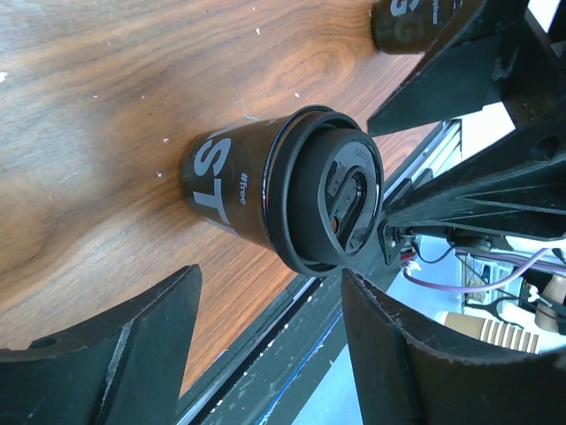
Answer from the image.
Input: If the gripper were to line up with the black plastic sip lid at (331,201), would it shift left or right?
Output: right
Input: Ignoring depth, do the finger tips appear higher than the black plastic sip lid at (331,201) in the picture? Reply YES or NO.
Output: NO
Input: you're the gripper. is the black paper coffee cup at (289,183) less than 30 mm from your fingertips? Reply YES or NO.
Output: NO
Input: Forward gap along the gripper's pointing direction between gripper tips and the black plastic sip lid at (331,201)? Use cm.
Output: 3.5 cm
